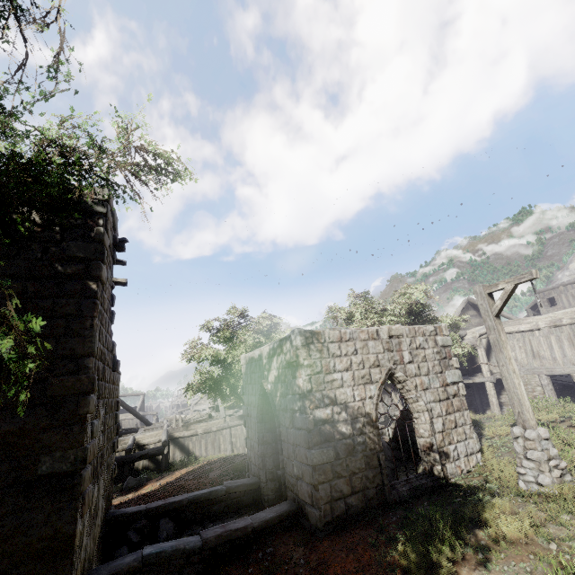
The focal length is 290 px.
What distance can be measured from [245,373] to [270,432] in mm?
2712

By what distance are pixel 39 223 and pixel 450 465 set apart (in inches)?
491

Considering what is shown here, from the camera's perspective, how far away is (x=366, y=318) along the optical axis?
17.7 m

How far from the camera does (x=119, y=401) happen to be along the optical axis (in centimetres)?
1017

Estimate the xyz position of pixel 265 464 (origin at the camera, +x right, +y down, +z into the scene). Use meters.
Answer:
(-0.77, 6.21, 10.06)

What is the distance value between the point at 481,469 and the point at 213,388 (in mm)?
12681

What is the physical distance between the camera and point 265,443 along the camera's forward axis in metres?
10.2

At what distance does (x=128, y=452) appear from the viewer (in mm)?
19438

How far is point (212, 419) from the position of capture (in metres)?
24.5

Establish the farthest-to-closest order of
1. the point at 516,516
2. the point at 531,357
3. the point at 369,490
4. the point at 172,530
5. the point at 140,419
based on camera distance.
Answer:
the point at 140,419, the point at 531,357, the point at 172,530, the point at 369,490, the point at 516,516

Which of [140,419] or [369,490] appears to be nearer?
[369,490]

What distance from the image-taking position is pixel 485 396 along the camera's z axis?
19.2 metres

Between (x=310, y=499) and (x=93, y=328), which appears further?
(x=310, y=499)

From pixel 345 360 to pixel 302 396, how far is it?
5.39 feet

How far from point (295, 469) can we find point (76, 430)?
17.3 ft

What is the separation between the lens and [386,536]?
5785 mm

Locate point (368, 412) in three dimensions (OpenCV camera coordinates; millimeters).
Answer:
(2267, 3494, 8016)

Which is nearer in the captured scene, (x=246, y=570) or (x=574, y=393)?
(x=246, y=570)

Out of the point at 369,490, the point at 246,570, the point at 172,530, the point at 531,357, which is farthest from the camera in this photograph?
the point at 531,357

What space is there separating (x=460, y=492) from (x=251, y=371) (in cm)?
752

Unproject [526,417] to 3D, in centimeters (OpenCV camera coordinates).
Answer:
(559, 304, 674)

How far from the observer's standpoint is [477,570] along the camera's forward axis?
4.62 metres

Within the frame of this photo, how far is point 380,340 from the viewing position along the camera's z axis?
29.6ft
